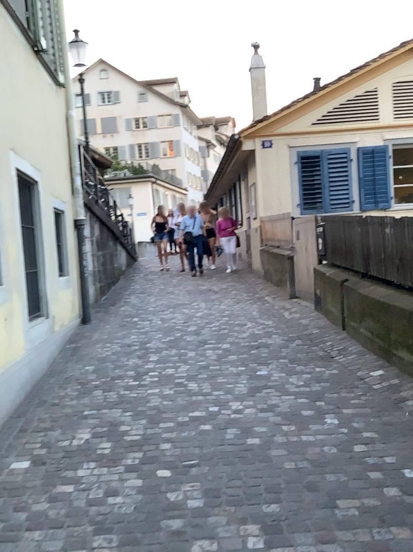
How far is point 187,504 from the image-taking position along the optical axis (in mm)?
3138

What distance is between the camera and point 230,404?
15.7 feet

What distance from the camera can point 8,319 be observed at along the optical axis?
16.0ft

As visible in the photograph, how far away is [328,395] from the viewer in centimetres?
492

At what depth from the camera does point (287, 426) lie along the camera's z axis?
13.9ft

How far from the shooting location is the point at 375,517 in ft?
9.66

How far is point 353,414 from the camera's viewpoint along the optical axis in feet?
14.6

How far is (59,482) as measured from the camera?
347 centimetres

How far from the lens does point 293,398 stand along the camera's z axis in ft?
16.0
